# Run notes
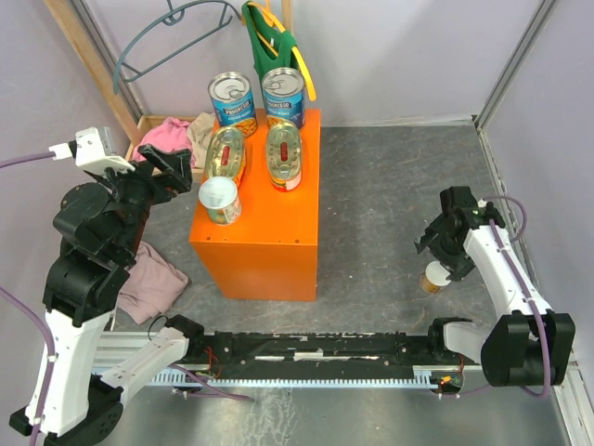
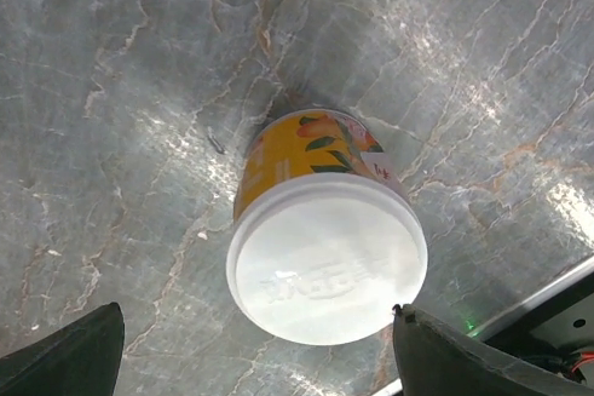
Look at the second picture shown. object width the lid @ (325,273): 64 mm
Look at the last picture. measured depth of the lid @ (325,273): 153 mm
